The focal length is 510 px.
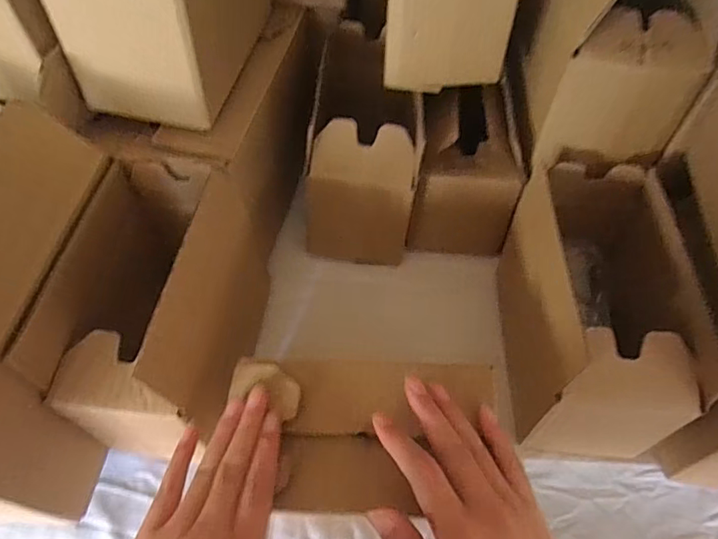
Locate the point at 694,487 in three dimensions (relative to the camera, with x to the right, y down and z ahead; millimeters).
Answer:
(273, 177, 416)

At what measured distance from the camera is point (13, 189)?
1.076 ft

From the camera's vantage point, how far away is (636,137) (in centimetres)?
38.5

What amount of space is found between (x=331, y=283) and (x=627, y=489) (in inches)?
12.28

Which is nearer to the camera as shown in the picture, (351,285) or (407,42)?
(407,42)

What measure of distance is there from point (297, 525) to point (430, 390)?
175mm

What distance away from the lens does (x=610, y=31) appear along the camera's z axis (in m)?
0.354

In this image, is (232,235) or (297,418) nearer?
(297,418)

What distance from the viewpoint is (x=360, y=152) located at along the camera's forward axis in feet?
1.431

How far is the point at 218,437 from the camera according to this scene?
313mm

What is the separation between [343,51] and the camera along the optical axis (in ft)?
1.682

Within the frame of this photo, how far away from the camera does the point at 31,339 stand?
1.017 feet

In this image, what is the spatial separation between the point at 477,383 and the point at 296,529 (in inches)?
7.46

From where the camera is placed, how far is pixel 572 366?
1.033 ft

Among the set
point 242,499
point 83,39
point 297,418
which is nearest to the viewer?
point 242,499

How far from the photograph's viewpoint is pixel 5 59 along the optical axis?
375 millimetres

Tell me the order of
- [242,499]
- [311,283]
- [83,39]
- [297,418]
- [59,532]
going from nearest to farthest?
[242,499] < [297,418] < [83,39] < [59,532] < [311,283]

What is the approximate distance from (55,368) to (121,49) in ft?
0.721

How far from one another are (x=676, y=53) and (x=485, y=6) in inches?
5.32

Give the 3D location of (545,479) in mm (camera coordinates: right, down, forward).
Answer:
(152, 171, 417)

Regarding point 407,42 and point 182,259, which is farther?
point 407,42

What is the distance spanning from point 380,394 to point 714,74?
0.311m

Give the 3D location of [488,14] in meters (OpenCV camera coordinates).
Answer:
(0.098, -0.193, 0.386)
